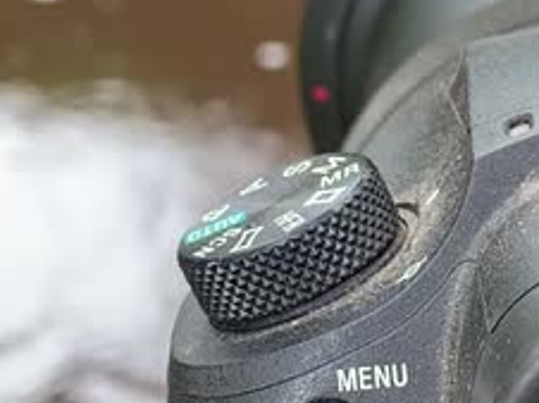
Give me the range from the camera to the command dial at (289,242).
Roughly 34.3 centimeters.
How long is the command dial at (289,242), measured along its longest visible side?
close to 2.3 centimeters
